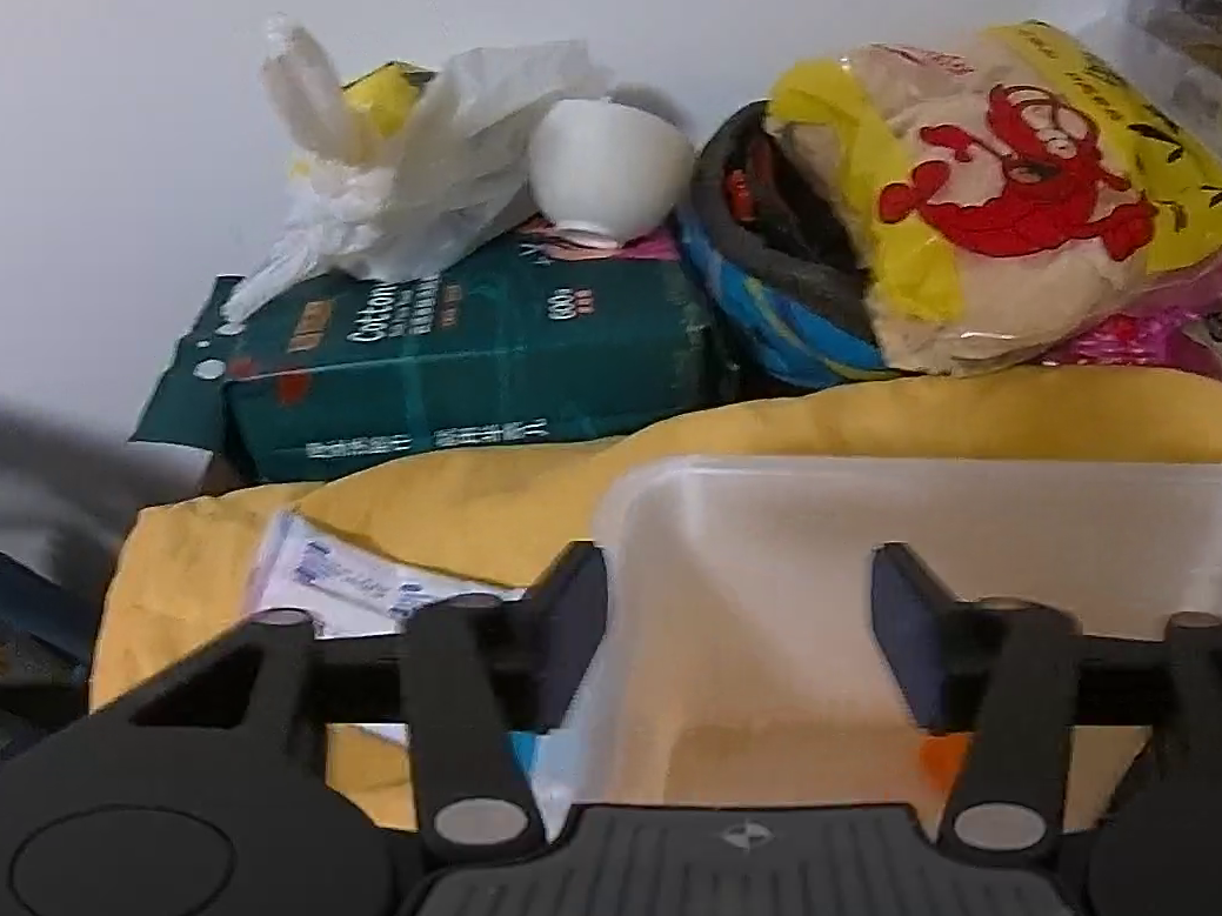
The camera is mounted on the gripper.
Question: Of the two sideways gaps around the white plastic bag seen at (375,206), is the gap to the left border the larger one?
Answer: No

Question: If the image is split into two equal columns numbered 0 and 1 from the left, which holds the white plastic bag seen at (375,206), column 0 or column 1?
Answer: Column 0

